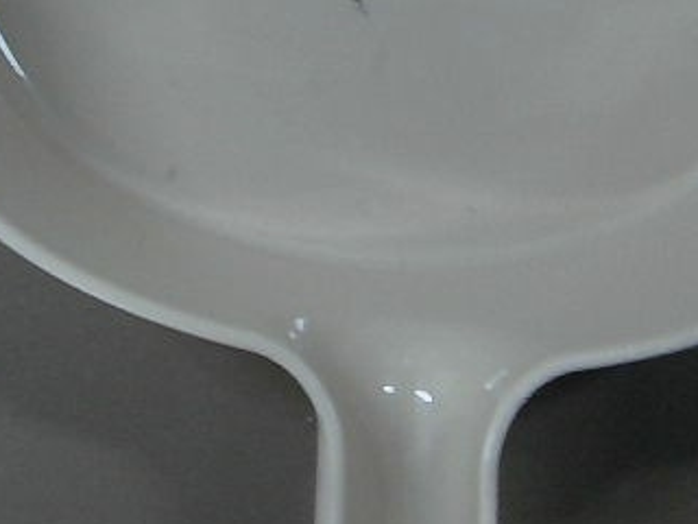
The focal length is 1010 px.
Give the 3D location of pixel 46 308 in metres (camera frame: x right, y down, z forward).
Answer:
(-0.063, 0.010, 0.207)

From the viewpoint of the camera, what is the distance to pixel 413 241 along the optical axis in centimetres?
21.3

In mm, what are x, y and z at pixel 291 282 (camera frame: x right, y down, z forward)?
(-12, 4, 206)

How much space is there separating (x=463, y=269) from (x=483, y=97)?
3.6cm

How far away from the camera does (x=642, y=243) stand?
216 millimetres

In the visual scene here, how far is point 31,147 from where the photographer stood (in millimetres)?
200

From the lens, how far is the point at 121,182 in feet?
0.672

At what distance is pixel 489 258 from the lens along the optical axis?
0.214 m

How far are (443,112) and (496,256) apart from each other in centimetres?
3.2

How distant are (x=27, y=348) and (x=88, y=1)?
2.86 inches

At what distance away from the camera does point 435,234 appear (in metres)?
0.214

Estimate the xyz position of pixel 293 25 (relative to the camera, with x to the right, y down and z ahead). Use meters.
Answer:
(-0.011, -0.049, 0.207)

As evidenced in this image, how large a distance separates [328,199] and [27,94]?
0.215 ft

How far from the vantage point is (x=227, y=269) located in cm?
20.4

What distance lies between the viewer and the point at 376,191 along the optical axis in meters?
0.212

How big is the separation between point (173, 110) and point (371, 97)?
0.041m

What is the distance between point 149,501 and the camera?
0.698 feet

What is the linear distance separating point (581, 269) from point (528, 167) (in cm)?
2.4
